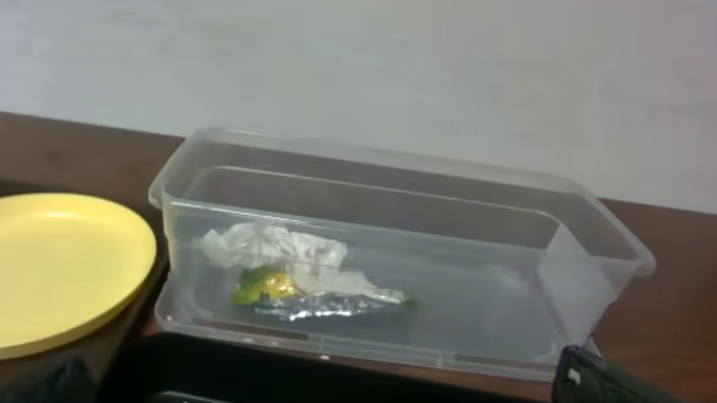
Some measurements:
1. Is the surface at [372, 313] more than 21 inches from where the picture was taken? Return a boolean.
False
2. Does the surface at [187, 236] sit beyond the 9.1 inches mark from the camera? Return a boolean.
True
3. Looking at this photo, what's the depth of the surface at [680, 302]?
Roughly 18 inches.
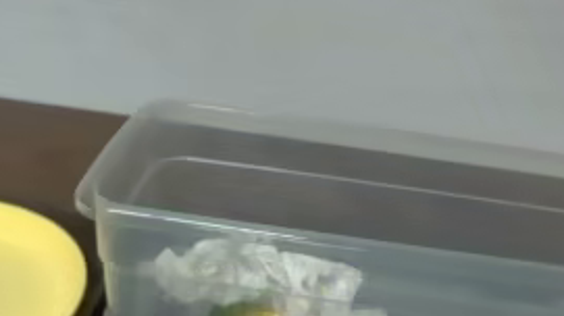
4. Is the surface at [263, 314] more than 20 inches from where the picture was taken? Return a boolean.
False
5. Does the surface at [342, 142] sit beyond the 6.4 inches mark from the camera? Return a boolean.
True
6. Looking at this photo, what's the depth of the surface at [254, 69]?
Roughly 24 inches.
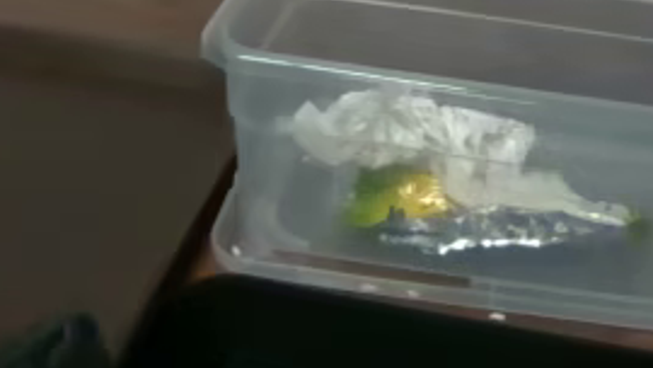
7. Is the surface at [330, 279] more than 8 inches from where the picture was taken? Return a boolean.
True
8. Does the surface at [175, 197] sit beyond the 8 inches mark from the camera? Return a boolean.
True
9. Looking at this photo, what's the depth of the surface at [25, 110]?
Roughly 17 inches.
